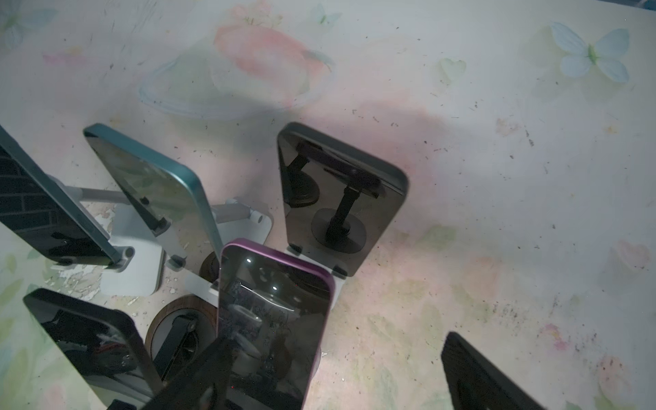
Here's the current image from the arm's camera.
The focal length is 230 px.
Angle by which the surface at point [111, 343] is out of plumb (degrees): 49
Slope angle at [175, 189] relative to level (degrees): 63
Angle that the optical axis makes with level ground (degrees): 76
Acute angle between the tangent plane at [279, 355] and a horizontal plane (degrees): 33
